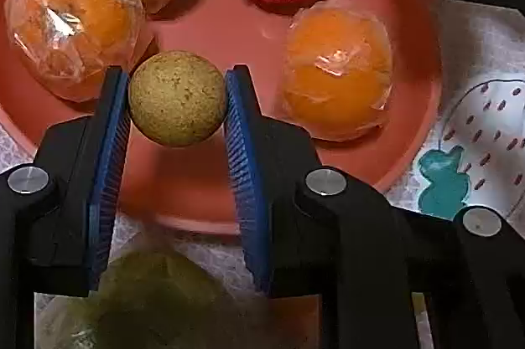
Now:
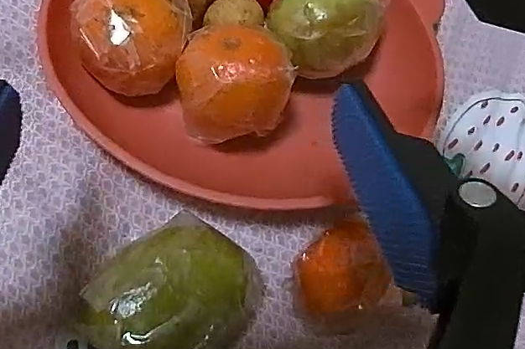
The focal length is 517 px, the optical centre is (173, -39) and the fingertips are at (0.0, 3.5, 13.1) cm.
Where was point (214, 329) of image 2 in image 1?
out of view
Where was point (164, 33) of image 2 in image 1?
[110, 31]
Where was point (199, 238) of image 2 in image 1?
[156, 265]
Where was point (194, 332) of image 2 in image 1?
out of view
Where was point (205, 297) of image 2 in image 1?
[162, 333]
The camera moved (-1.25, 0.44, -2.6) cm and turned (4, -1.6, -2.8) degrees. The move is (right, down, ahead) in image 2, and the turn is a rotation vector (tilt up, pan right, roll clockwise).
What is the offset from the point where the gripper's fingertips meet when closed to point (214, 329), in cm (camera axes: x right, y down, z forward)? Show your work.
In image 1: out of view, so can't triangulate
Depth by eye ~ 11.6 cm
Right of the camera ~ 1.1 cm
Down from the camera ~ 10.2 cm
Offset = (right, down, depth) - fingertips = (1.1, 10.2, 11.6) - (0.0, 3.5, 13.1) = (1.1, 6.7, -1.5) cm
Between the fingers? no
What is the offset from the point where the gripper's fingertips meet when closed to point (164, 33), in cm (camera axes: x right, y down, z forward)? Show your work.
In image 1: (110, 31)
Lens distortion: small
With the camera's turn undone = (110, 31) rotated by (-4, 1.6, 2.8) degrees = (120, 65)
Disparity in x = 120 - 164 = -44 px
Pixels from centre = 120 - 173 = -53 px
Depth = (focal length * move right - pixels from centre * move ahead) / disparity = (517 * (-1.25) - (-53) * (-2.6)) / (-44) = (-646.25 - 137.8) / (-44) = -784.05 / (-44) = 17.8 cm
Right of the camera = (x - centre x) * depth / focal length = (164 - 173) * 17.8 / 517 = -0.3 cm
Down from the camera = (y - centre y) * depth / focal length = (33 - (-39)) * 17.8 / 517 = 2.5 cm
Offset = (right, down, depth) - fingertips = (-0.3, 2.5, 17.8) - (0.0, 3.5, 13.1) = (-0.3, -1.0, 4.7) cm
Between the fingers? no
